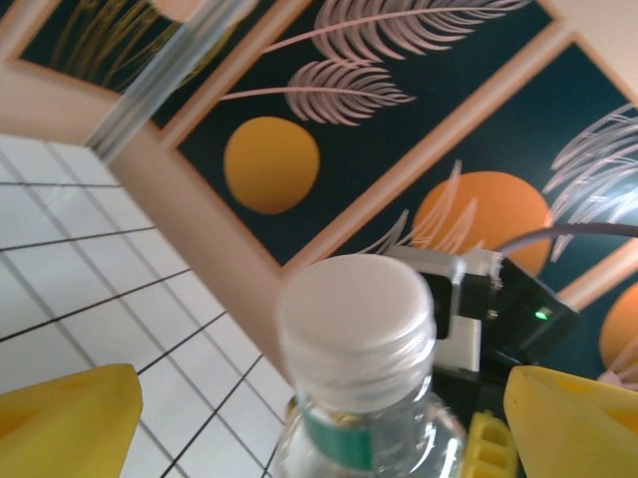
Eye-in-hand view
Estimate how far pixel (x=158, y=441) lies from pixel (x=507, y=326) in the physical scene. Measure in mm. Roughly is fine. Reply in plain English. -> Approximately 372 mm.
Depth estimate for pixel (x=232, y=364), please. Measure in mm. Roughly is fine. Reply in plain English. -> 610 mm, roughly.
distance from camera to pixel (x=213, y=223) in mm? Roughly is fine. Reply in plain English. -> Looks like 757 mm.
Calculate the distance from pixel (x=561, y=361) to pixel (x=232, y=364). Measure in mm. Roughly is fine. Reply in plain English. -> Estimated: 562 mm.
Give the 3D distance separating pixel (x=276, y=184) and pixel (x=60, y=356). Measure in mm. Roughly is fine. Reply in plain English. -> Straight line: 439 mm.
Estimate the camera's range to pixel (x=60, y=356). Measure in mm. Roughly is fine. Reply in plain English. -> 399 mm.
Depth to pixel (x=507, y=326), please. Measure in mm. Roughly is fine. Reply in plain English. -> I'd say 257 mm.
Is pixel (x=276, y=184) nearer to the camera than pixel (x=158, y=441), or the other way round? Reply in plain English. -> Looks like pixel (x=158, y=441).
